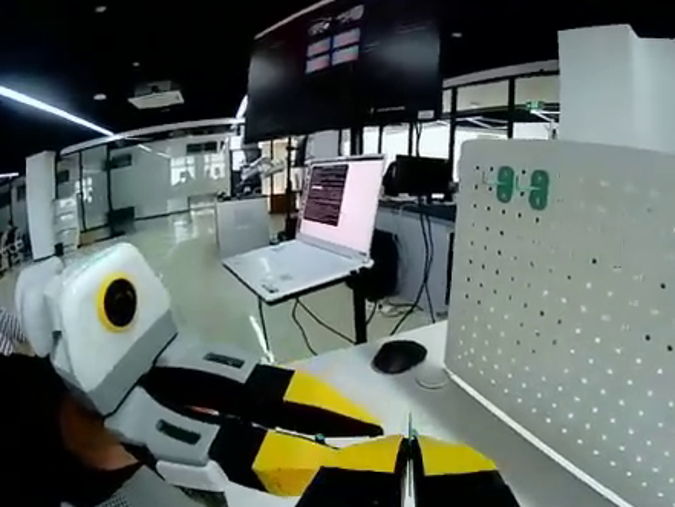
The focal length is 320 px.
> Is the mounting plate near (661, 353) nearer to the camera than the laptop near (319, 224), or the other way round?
The mounting plate, I think.
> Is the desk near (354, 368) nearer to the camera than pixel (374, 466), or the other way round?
Pixel (374, 466), I think.
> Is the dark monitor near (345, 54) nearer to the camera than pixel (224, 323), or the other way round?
The dark monitor near (345, 54), I think.
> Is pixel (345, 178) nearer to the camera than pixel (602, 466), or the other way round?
Pixel (602, 466), I think.
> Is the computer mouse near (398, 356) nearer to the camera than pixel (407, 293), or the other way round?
The computer mouse near (398, 356), I think.
